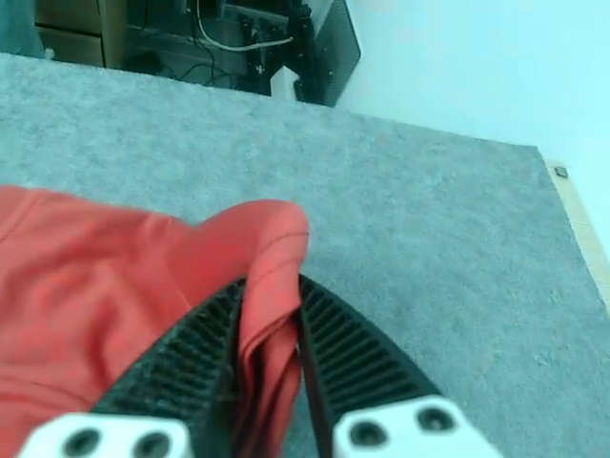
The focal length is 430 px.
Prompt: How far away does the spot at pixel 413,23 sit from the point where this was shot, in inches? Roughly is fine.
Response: 31 inches.

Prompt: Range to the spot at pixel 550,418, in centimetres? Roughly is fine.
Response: 32 centimetres.

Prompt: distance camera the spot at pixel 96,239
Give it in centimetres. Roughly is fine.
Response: 25 centimetres.

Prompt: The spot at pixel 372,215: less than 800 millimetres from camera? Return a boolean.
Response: True

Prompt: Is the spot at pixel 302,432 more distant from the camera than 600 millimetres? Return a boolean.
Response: False

